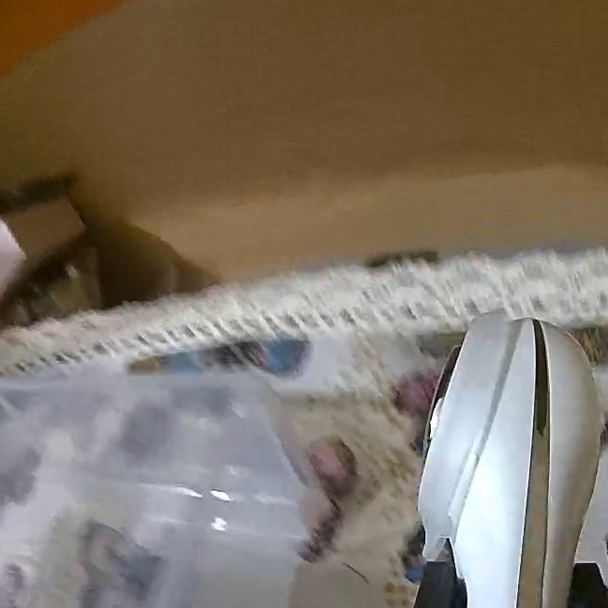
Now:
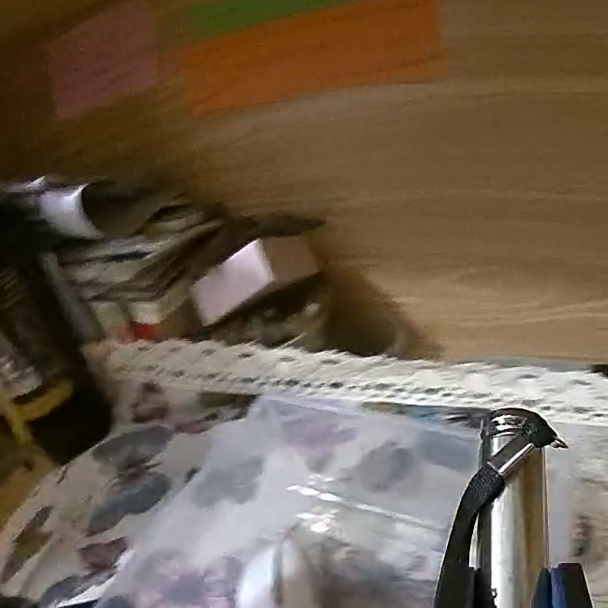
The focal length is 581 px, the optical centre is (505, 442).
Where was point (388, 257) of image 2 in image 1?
[146, 195]
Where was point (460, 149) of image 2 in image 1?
[187, 58]
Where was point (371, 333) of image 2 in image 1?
[145, 283]
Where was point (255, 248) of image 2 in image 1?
[3, 225]
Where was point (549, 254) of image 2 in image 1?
[304, 147]
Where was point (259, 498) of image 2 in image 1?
[36, 494]
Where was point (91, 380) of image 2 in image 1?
out of view
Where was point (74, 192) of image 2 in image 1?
out of view
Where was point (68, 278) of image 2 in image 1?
out of view
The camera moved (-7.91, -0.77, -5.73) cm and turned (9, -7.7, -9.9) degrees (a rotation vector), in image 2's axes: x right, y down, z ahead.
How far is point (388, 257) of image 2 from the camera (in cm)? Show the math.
Same point in image 1: (146, 195)
Lens distortion: too large to triangulate
Depth by eye ~ 41.3 cm
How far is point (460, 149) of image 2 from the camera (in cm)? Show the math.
Same point in image 1: (187, 58)
Lens distortion: too large to triangulate
Depth by eye ~ 34.9 cm
